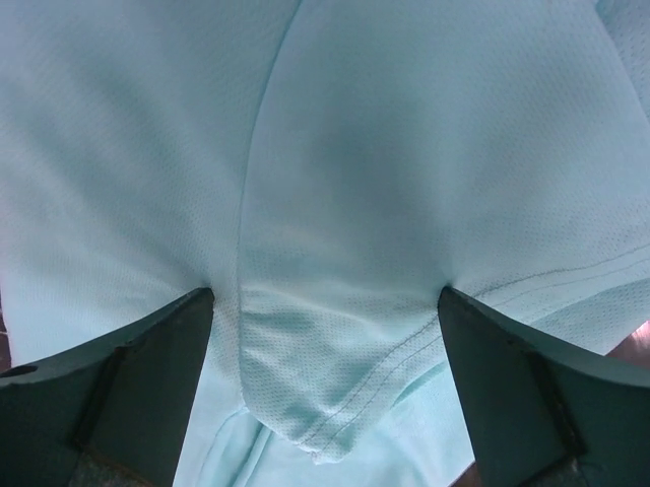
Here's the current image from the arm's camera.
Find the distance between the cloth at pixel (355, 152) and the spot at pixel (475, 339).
64 mm.
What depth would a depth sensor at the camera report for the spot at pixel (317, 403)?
160 mm.
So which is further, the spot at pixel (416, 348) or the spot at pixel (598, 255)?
The spot at pixel (416, 348).
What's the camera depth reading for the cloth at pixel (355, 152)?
116 mm.
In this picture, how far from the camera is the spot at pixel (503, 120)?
110 mm.
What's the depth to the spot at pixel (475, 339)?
114 mm.
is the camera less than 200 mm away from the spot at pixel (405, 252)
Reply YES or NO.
YES.
